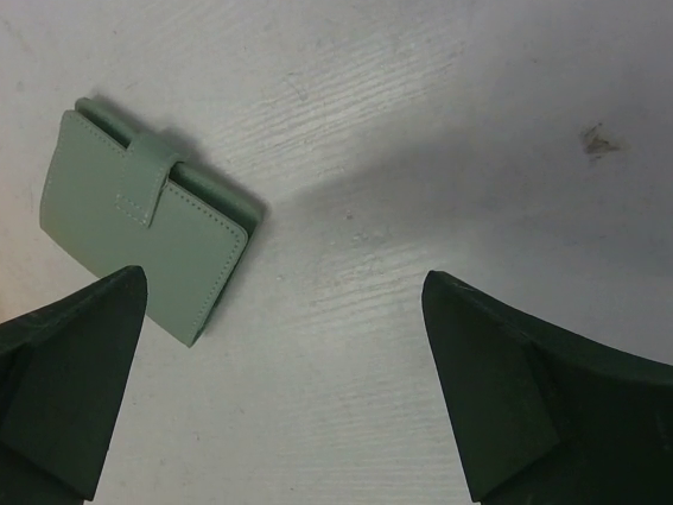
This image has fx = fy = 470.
Question: How far must the jaws travel forward to reach the level of the green wallet at pixel (125, 201)? Measure in centimetres. Round it. Reply in plain English.
Answer: 6 cm from the fingertips.

Question: Need to know: does aligning with the green wallet at pixel (125, 201) require a leftward move of the jaws?
Answer: Yes.

